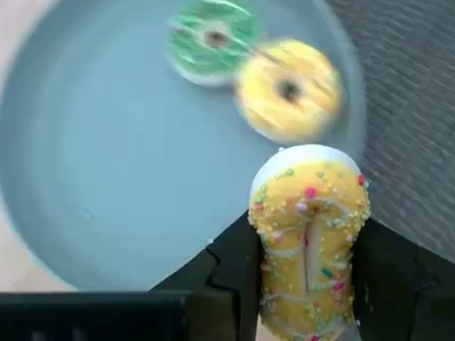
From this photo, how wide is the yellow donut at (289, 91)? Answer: about 0.055 m
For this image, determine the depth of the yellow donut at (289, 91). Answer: about 0.177 m
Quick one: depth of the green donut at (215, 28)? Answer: about 0.192 m
